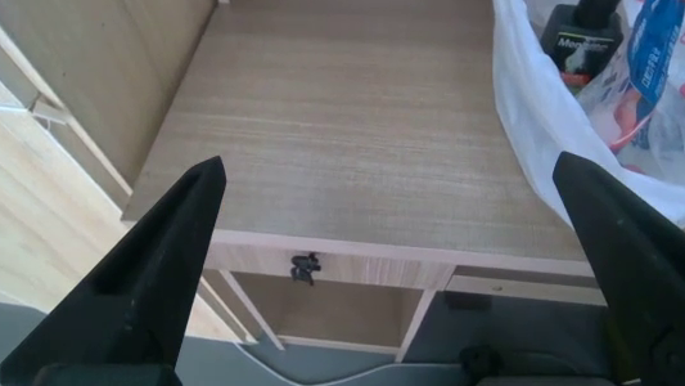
* **farther from camera (pixel (x=532, y=359) vs pixel (x=482, y=157)):** Pixel (x=532, y=359).
* **the dark bottle at (x=586, y=31) camera distance:** 37.1 centimeters.
* **pixel (x=321, y=198) depth from viewpoint:** 39.2 centimeters.
